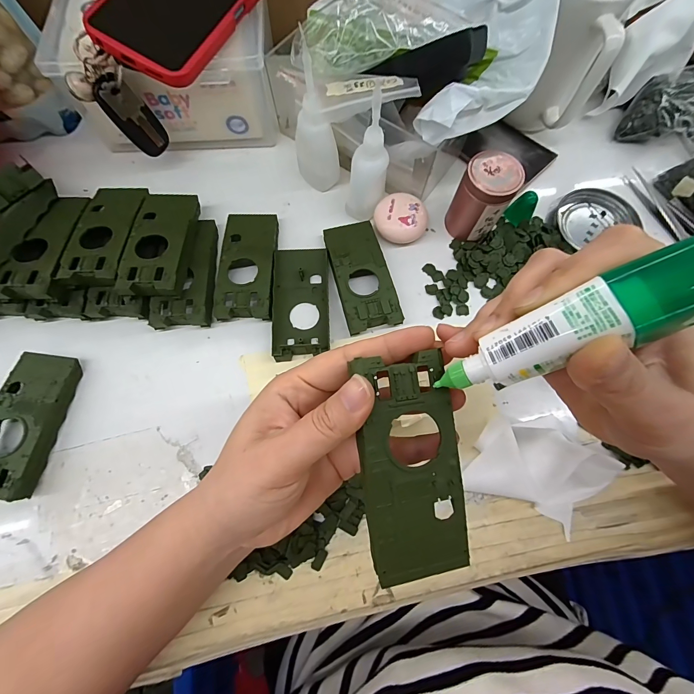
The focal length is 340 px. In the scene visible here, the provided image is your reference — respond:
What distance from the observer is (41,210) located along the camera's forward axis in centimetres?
28.6

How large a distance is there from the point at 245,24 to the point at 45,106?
0.22m

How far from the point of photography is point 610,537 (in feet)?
0.81

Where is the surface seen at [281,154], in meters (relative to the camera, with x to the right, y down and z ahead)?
(-0.069, -0.205, 0.360)

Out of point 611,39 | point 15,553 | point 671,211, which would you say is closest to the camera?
point 15,553

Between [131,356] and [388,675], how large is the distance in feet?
0.98

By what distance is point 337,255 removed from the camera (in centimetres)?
29.8

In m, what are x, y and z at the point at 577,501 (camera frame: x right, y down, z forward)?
(0.169, 0.113, 0.247)

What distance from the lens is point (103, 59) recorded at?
26.0 cm

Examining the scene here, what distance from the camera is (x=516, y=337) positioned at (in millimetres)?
130

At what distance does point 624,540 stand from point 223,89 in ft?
1.59

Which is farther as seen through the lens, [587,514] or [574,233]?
[574,233]

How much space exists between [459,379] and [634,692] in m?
0.22

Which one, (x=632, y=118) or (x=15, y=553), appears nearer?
(x=15, y=553)

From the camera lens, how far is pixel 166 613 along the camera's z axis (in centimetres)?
17.9

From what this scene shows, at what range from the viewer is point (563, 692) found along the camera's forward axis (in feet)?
0.63

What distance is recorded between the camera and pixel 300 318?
29.5 cm

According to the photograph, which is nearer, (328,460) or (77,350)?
(328,460)

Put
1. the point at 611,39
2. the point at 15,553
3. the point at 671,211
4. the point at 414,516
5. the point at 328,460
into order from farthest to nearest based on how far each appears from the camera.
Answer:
1. the point at 671,211
2. the point at 611,39
3. the point at 15,553
4. the point at 328,460
5. the point at 414,516

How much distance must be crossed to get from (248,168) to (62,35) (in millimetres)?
167

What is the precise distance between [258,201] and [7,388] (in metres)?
0.26

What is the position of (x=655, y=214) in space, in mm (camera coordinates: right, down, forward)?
(303, -130, 332)

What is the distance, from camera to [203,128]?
1.089 feet
